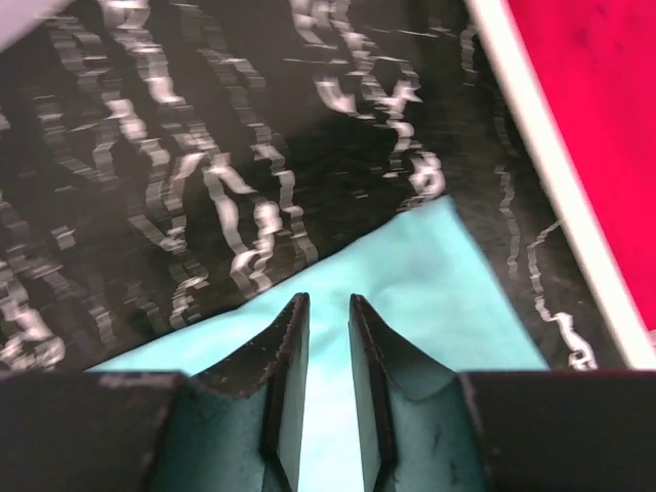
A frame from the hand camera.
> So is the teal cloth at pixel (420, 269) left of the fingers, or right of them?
Right.
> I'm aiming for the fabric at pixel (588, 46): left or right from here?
Right.
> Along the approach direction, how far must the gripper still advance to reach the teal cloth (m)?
Approx. 0.075 m.
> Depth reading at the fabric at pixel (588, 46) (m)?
Approx. 0.206 m.
